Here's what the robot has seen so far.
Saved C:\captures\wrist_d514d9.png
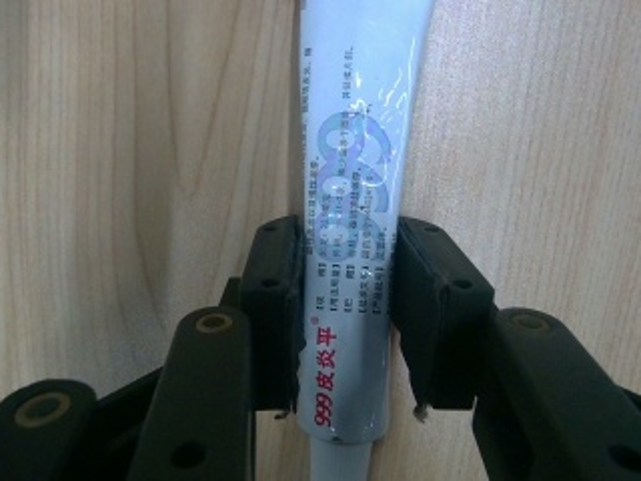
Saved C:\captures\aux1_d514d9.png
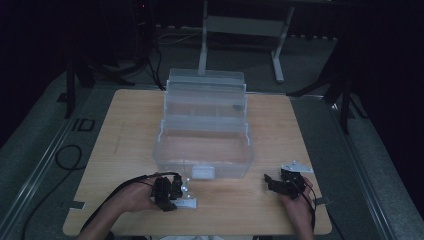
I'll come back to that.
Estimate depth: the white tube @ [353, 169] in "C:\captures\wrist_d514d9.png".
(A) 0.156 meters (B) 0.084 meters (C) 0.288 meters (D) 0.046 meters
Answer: (B)
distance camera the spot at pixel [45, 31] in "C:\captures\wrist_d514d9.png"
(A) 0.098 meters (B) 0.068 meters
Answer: (A)
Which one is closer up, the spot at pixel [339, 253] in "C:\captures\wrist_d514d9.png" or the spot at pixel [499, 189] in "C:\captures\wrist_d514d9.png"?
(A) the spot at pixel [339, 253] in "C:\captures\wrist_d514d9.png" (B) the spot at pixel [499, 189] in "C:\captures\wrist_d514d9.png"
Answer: (A)
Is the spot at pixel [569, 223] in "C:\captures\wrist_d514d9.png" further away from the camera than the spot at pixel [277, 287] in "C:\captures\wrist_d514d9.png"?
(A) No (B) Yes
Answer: (B)
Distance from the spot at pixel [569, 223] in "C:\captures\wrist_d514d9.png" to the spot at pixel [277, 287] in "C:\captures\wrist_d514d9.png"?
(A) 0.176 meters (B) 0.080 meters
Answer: (B)
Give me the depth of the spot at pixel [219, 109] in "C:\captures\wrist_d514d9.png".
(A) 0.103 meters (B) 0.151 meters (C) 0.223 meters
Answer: (A)
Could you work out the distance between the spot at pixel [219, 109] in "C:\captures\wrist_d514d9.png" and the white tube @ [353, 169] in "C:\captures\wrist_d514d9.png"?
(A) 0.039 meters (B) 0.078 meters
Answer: (A)
